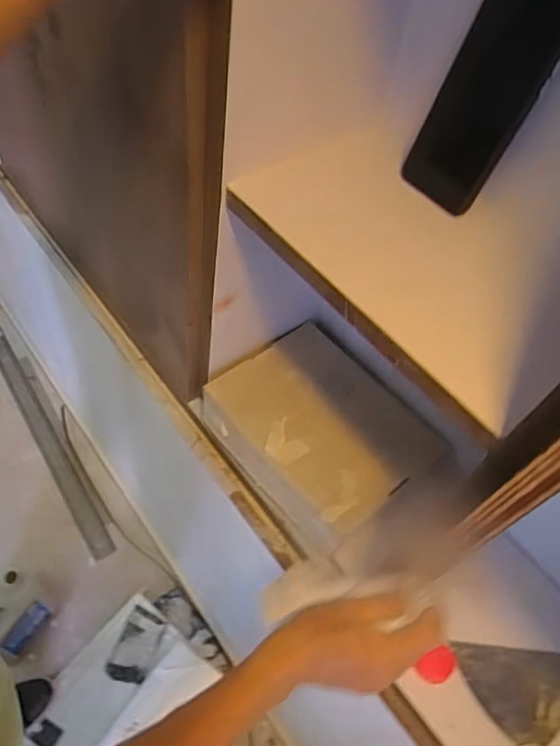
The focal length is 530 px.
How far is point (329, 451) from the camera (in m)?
0.68
